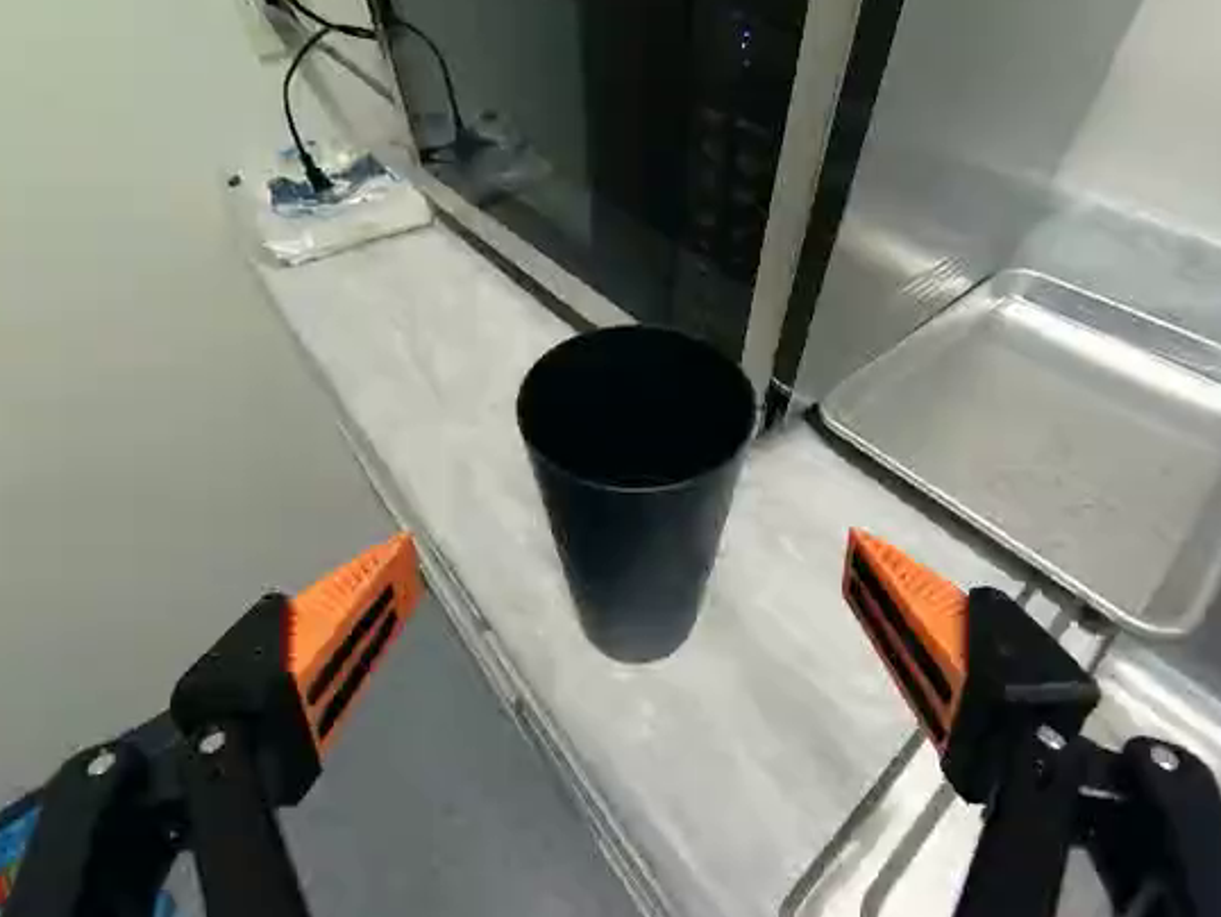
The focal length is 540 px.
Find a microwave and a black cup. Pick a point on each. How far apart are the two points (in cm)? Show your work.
Microwave: at (561, 82), depth ≈ 33.7 cm
Black cup: at (643, 511), depth ≈ 17.8 cm
Offset in the image plane ≈ 24.7 cm
Depth offset = 33.7 − 17.8 = 15.9 cm
Distance = √(offset in the image plane² + depth offset²) = √(24.7² + 15.9²) = 29.4 cm
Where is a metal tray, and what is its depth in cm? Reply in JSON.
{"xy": [1072, 436], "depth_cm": 40.5}
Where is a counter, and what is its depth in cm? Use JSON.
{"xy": [371, 321], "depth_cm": 51.7}
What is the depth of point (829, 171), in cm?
23.6
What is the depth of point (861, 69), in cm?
20.9
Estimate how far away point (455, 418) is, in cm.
42.8
